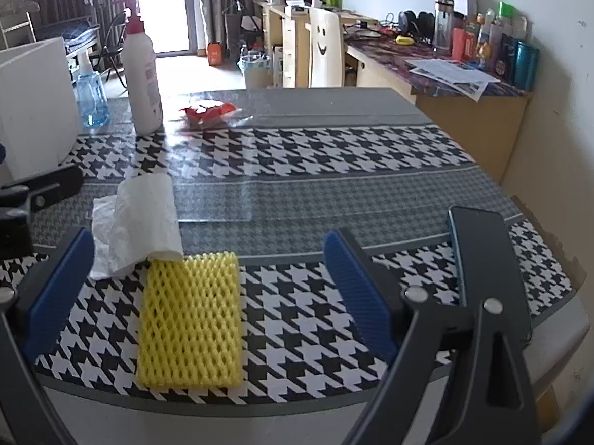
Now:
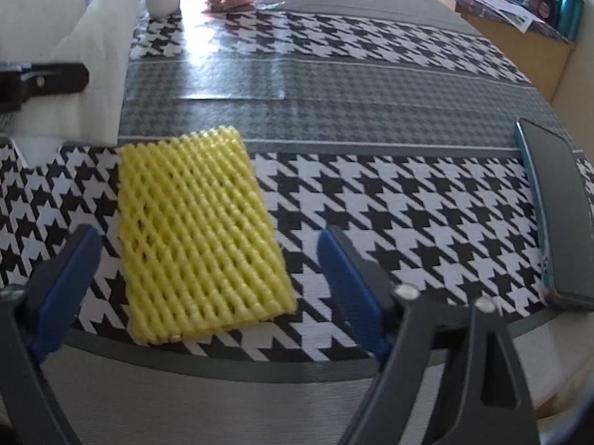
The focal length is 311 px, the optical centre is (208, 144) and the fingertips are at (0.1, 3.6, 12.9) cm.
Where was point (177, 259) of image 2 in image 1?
[174, 340]
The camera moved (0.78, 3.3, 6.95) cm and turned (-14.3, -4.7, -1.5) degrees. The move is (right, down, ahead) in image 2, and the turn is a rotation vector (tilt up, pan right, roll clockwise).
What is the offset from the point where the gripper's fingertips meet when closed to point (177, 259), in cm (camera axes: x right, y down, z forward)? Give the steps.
Same point in image 1: (174, 340)
Lens distortion: too large to triangulate
Depth ≈ 12.6 cm
Right of the camera ≈ -1.4 cm
Down from the camera ≈ 4.9 cm
From the fingertips = (right, down, depth) − fingertips = (-1.4, 4.9, 12.6) − (0.1, 3.6, 12.9) = (-1.5, 1.3, -0.3) cm
Between the fingers? maybe
